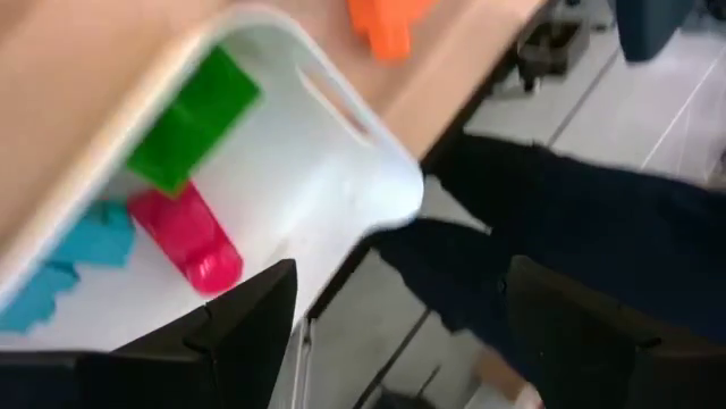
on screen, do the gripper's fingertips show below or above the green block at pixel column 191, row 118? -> below
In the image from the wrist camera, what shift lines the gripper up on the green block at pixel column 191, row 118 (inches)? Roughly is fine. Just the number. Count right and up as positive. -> -3, 1
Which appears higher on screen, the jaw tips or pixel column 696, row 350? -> the jaw tips
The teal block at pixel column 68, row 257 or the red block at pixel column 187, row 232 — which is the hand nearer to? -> red block
